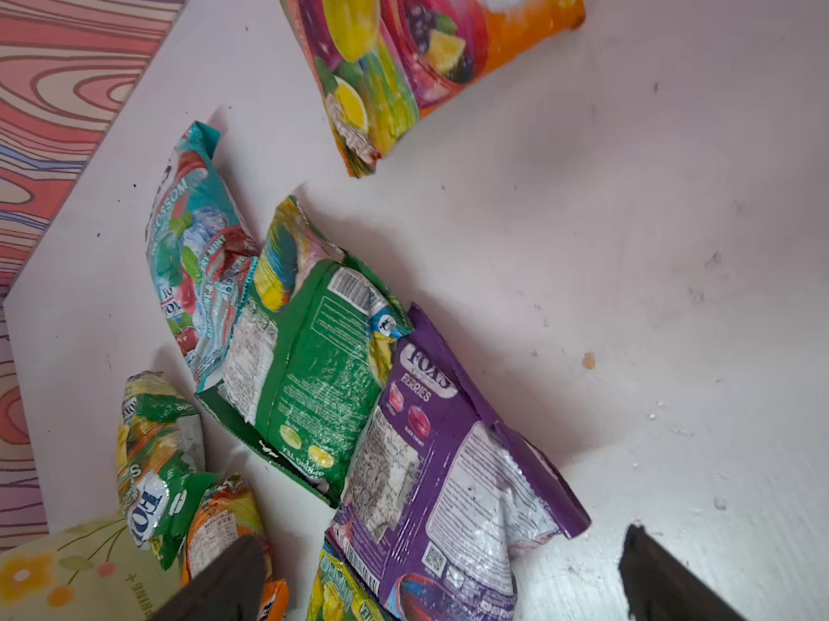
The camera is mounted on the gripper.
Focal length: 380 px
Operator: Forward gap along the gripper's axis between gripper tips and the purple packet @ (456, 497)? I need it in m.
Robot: 0.067 meters.
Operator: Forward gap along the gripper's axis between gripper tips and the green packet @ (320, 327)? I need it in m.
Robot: 0.143 meters.
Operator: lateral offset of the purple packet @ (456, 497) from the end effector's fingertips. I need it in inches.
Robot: Right 0.4 inches.
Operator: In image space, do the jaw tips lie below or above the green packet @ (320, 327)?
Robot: Below.
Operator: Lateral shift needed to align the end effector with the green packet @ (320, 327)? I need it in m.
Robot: Left 0.066 meters.
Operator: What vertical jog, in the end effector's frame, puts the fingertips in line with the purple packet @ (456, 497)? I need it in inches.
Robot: Down 2.2 inches.
